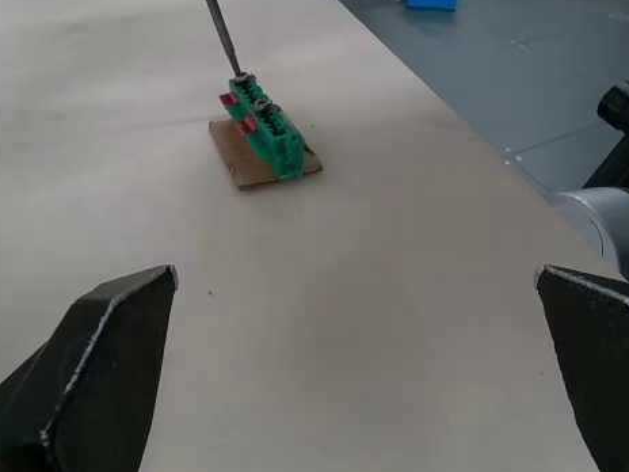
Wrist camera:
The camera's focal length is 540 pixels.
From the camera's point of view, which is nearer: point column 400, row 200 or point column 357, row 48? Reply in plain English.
Out of point column 400, row 200 and point column 357, row 48, closest to the camera is point column 400, row 200.
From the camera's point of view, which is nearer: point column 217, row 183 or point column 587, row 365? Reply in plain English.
Out of point column 217, row 183 and point column 587, row 365, closest to the camera is point column 587, row 365.
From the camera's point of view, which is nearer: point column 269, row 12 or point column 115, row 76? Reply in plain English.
Out of point column 269, row 12 and point column 115, row 76, closest to the camera is point column 115, row 76.
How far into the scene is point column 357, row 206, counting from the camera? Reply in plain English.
Point column 357, row 206 lies at roughly 170 mm from the camera.
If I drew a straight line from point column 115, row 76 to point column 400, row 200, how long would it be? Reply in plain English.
From point column 115, row 76 to point column 400, row 200 it is 138 mm.
